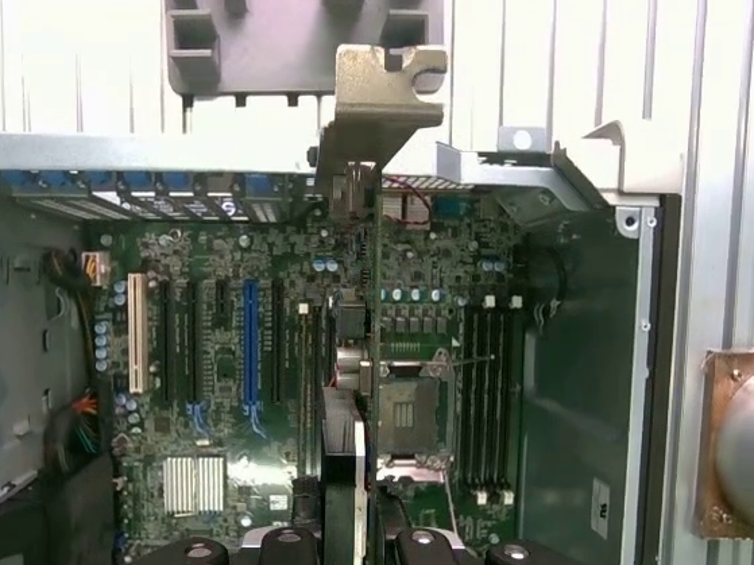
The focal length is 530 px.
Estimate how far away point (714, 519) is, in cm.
43.3
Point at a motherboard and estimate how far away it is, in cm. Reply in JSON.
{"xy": [221, 317], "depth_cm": 39.3}
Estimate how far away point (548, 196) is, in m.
0.273
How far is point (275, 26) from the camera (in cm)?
39.4
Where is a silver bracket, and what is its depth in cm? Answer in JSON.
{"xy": [378, 97], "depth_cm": 10.7}
